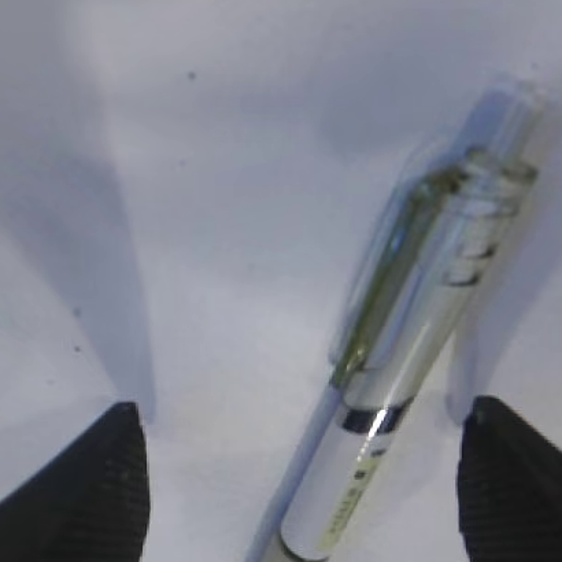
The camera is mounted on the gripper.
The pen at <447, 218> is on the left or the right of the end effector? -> right
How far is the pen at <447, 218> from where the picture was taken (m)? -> roughly 0.101 m
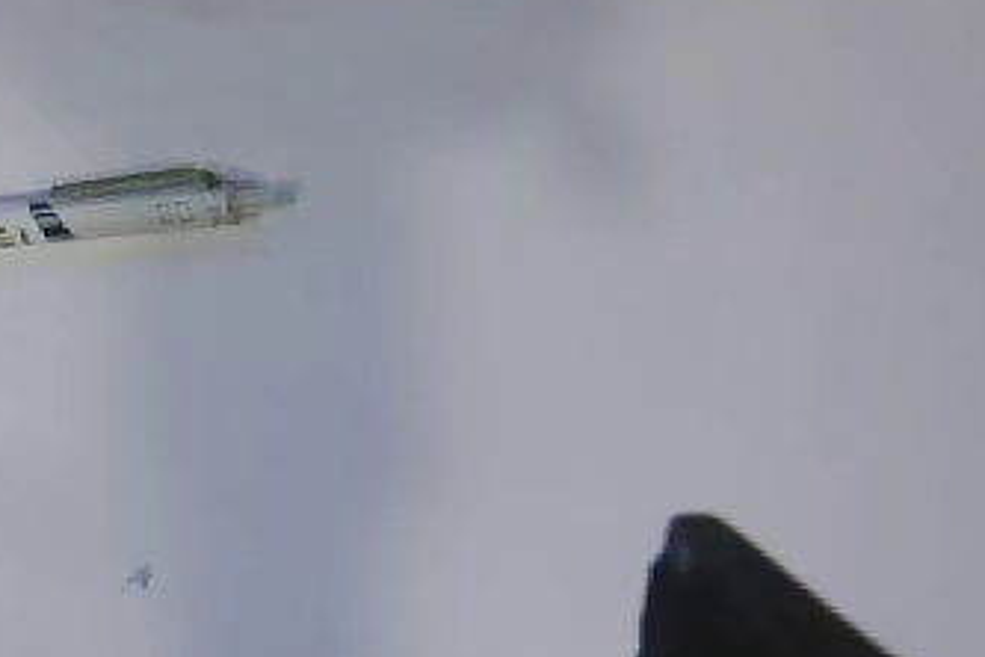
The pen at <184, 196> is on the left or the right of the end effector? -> left
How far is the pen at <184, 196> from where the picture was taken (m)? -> roughly 0.362 m
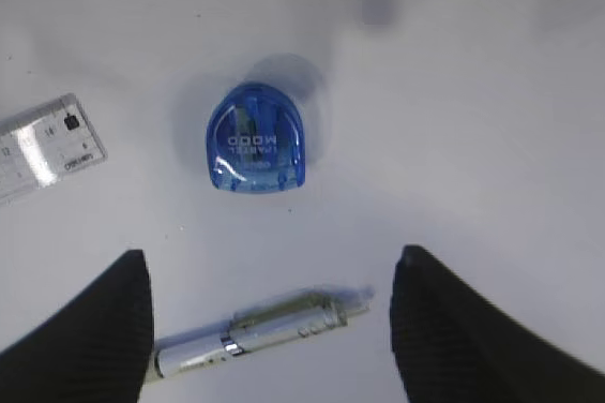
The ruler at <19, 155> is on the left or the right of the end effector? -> left
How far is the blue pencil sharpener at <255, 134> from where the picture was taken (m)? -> roughly 0.189 m
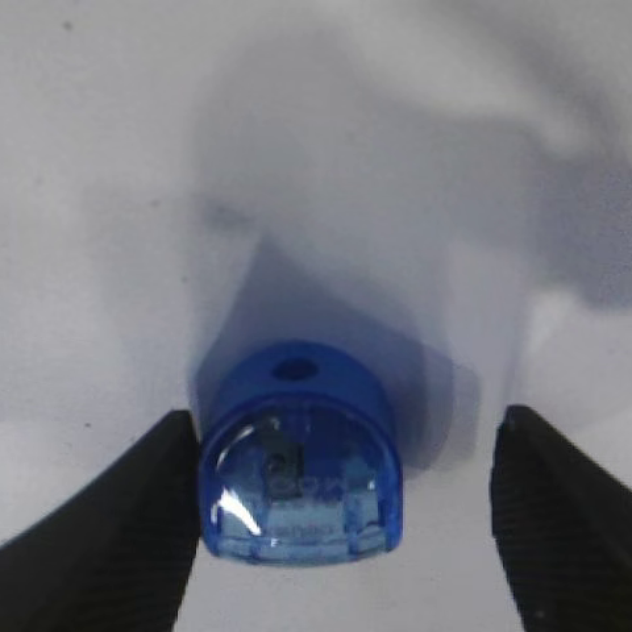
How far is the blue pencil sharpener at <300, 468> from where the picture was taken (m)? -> roughly 0.108 m
